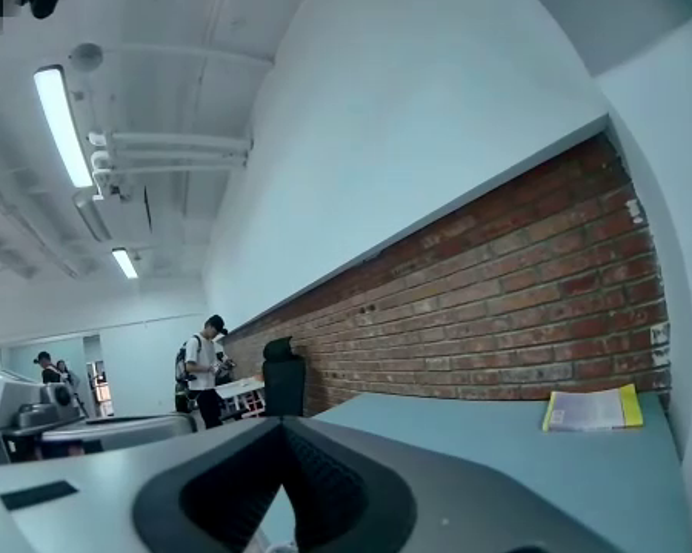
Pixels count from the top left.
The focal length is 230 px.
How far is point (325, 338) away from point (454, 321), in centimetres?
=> Straight line: 85.7 centimetres.
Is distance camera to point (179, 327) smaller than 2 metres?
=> No
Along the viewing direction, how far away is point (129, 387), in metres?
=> The depth is 2.880 metres.
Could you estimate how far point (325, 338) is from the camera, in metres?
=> 1.481 metres or so.
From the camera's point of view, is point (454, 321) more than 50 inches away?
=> No
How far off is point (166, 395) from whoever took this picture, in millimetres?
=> Roughly 3259 millimetres.
